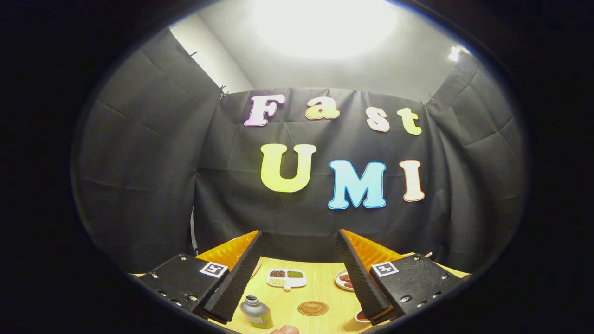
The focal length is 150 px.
The depth of the spot at x=338, y=106 is 95.8 centimeters.
From the viewpoint of this photo, the spot at x=276, y=238 is 73.5 centimeters away.
A straight line from the spot at x=228, y=125 to the spot at x=338, y=106 would be 79.1 centimeters long.
In this image, the depth of the spot at x=356, y=189 is roughly 80.6 centimeters.
The spot at x=409, y=230 sits 71.3 centimeters from the camera.
The z-distance from the camera to the spot at x=381, y=181 is 80.9 centimeters.
